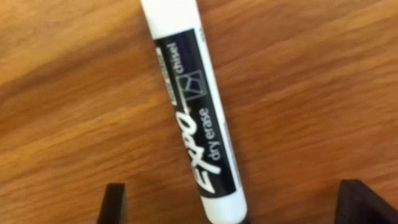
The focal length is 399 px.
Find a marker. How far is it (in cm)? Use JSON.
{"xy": [192, 90], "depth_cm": 14.9}
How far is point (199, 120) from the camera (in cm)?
15.3
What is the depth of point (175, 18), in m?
0.14
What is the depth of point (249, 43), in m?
0.16
